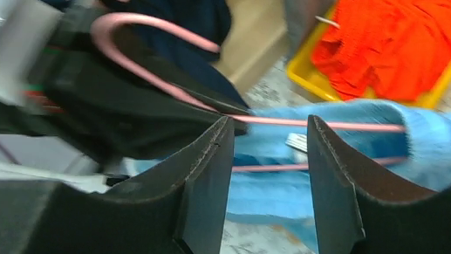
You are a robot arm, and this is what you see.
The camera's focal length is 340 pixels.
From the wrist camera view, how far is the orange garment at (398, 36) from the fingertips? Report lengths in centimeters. 43.4 centimetres.
